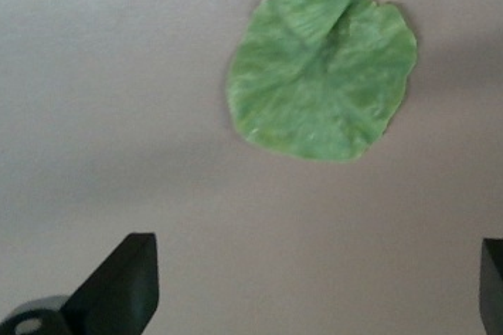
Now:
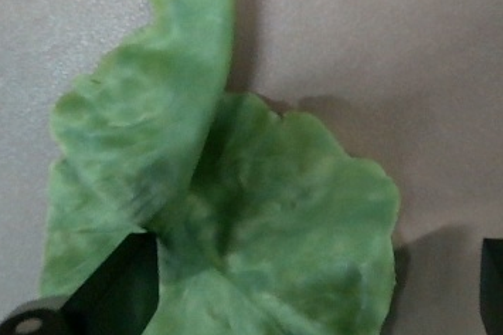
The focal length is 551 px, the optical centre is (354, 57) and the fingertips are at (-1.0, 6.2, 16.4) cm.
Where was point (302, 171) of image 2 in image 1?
[380, 31]
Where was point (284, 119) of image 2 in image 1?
[379, 6]
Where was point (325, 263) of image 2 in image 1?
[373, 81]
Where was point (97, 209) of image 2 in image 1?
[276, 26]
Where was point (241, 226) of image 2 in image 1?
[341, 52]
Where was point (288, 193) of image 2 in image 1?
[369, 41]
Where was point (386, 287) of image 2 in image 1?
[397, 99]
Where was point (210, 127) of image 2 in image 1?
[350, 0]
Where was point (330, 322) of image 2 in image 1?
[366, 111]
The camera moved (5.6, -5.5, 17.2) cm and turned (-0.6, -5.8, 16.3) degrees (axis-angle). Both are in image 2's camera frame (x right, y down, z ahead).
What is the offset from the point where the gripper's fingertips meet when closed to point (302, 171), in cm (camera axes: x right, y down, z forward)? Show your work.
Same point in image 1: (380, 31)
Lens distortion: small
Corrected for the turn = (380, 31) rotated by (0.6, 5.8, -16.3) degrees = (426, 11)
Parallax in y = 11 - 171 = -160 px
Pixels from centre = 11 - 57 = -46 px
Depth = (focal length * move down - pixels from centre * move ahead) / parallax = (551 * (-5.5) - (-46) * 17.2) / (-160) = (-3030.5 - (-791.2)) / (-160) = -2239.3 / (-160) = 14.0 cm
Right of the camera = (x - centre x) * depth / focal length = (302 - 354) * 14.0 / 551 = -1.3 cm
Down from the camera = (y - centre y) * depth / focal length = (171 - 57) * 14.0 / 551 = 2.9 cm
Offset = (right, down, depth) - fingertips = (-1.3, 2.9, 14.0) - (-1.0, 6.2, 16.4) = (-0.3, -3.3, -2.4) cm
Between the fingers? no
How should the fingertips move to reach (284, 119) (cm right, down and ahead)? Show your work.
Same point in image 1: (379, 6)
Lens distortion: small
Corrected for the turn = (379, 6) rotated by (0.6, 5.8, -16.3) degrees = (418, -13)
Parallax in x = 418 - 284 = 134 px
Pixels from centre = 418 - 354 = 64 px
Depth = (focal length * move right - pixels from centre * move ahead) / parallax = (551 * 5.6 - 64 * 17.2) / 134 = (3085.6 - 1100.8) / 134 = 1984.8 / 134 = 14.8 cm
Right of the camera = (x - centre x) * depth / focal length = (284 - 354) * 14.8 / 551 = -1.9 cm
Down from the camera = (y - centre y) * depth / focal length = (119 - 57) * 14.8 / 551 = 1.7 cm
Offset = (right, down, depth) - fingertips = (-1.9, 1.7, 14.8) - (-1.0, 6.2, 16.4) = (-0.9, -4.5, -1.6) cm
Between the fingers? no
